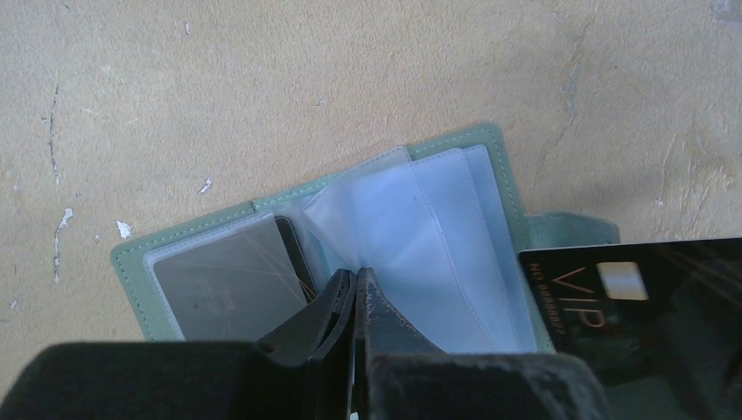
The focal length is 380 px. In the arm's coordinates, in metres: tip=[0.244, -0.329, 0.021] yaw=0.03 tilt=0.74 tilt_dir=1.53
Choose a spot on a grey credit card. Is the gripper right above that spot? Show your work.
Grey credit card: pixel (233, 288)
Where the gripper would land: (356, 272)
Error right in the picture ≈ -0.049 m
Error up in the picture ≈ -0.006 m
Picture right, in the arm's axes = (cos(yaw), sin(yaw)) = (cos(0.03), sin(0.03)) = (1.000, 0.030)
Picture up, in the arm's axes = (-sin(yaw), cos(yaw)) = (-0.030, 1.000)
Move = error right × picture right + error up × picture up = -0.049 × (1.000, 0.030) + (-0.006) × (-0.030, 1.000) = (-0.049, -0.007) m
New position = tip + move = (0.244, -0.329) + (-0.049, -0.007) = (0.195, -0.336) m
Length of the move = √((-0.049)² + (-0.007)²) = 0.049 m
Lined up (within 0.02 m)? 0.049 ≥ 0.02, so no
